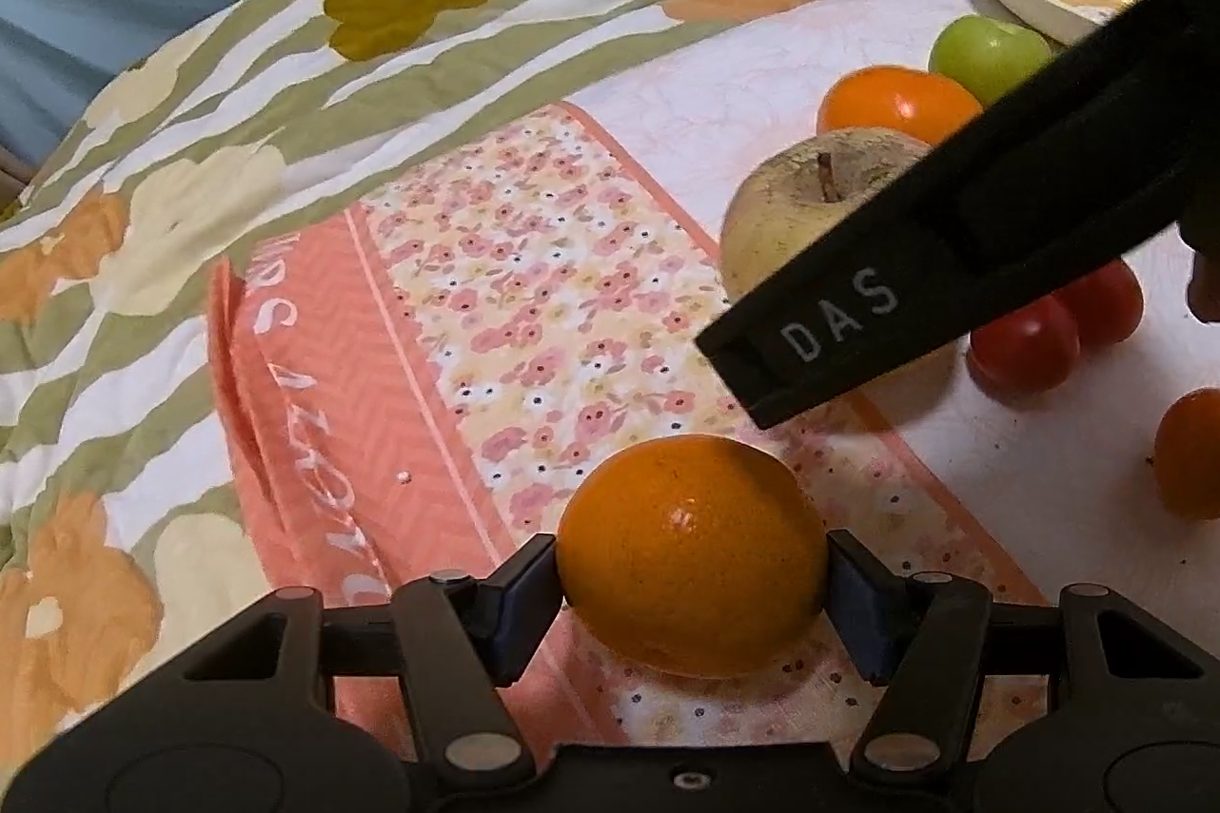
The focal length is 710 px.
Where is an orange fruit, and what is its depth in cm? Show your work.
Location: (691, 549)
Edges: (557, 556), (827, 556)
Apparent span = 827 - 557 = 270 px
Real span ≈ 5.2 cm
Distance = focal length * real span / apparent span = 710 * 5.2 / 270 = 13.7 cm
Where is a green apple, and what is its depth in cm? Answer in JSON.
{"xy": [976, 50], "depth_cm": 23.2}
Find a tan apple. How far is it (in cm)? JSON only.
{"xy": [817, 180], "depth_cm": 17.6}
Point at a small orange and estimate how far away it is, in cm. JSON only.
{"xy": [923, 106], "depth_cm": 20.7}
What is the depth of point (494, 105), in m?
0.623
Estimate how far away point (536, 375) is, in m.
0.225
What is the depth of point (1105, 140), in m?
0.058
